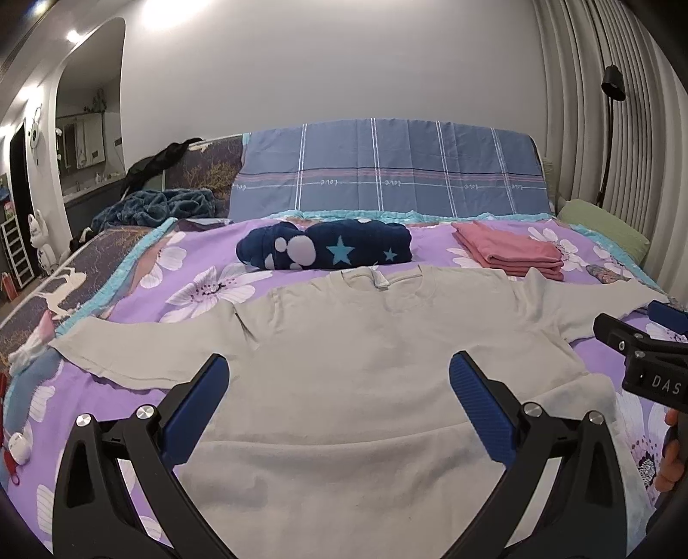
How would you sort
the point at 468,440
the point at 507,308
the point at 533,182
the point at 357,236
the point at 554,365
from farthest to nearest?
the point at 533,182
the point at 357,236
the point at 507,308
the point at 554,365
the point at 468,440

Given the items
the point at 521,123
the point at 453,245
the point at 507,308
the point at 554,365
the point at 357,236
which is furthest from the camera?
the point at 521,123

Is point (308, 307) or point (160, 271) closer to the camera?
point (308, 307)

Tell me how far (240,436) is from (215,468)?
0.137ft

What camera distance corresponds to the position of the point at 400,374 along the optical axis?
0.270m

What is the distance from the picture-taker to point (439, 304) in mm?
366

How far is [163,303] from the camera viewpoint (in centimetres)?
43.5

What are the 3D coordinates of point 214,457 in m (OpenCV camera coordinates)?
(-0.111, 0.156, 0.173)

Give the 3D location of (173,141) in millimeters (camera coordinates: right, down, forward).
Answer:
(-994, -818, 1172)

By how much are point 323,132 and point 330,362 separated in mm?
1052

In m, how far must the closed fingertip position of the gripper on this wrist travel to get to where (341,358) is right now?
0.171

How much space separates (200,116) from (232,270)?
1177 mm

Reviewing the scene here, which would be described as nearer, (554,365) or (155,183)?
(554,365)

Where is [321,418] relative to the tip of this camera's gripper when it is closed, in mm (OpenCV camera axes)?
(-18, 96, 94)

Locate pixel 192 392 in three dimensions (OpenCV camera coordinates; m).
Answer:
(-0.052, 0.039, 0.076)

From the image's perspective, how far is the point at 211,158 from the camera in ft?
3.473

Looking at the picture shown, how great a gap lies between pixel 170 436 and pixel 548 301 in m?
0.481

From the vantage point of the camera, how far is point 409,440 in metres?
0.194

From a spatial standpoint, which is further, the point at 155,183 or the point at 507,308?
the point at 155,183

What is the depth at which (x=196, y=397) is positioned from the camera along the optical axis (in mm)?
77

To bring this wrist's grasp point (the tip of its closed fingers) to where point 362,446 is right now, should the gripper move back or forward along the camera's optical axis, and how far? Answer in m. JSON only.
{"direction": "forward", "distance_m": 0.060}

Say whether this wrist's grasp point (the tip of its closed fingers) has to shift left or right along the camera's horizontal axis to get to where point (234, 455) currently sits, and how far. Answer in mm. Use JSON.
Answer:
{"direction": "left", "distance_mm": 91}

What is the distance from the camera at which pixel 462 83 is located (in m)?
1.013

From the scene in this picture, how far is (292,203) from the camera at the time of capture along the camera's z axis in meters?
0.949

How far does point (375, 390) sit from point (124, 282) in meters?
0.618

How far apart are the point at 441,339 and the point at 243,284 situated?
0.363 metres

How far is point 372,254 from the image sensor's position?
1.647 ft
